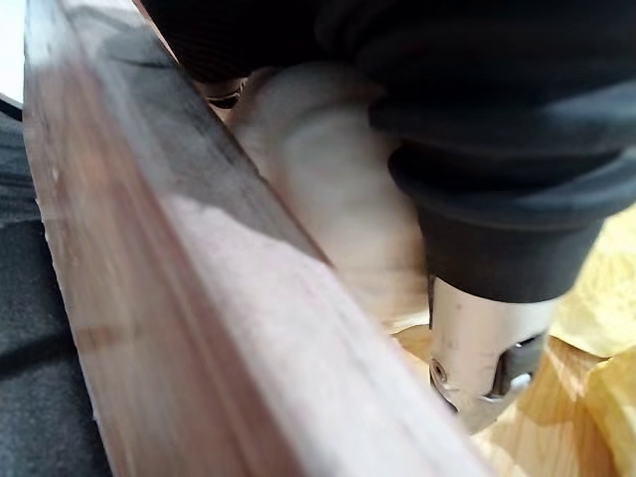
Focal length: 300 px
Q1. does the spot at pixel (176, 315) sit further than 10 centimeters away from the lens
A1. nope

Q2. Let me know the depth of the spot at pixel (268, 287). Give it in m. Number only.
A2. 0.061

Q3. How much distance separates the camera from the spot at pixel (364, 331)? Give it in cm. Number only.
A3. 5.8

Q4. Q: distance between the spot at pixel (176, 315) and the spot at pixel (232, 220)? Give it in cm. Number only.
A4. 2.6

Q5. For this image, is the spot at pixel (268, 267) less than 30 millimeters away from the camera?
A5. nope

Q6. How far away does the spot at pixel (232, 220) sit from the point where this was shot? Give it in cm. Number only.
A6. 6.7

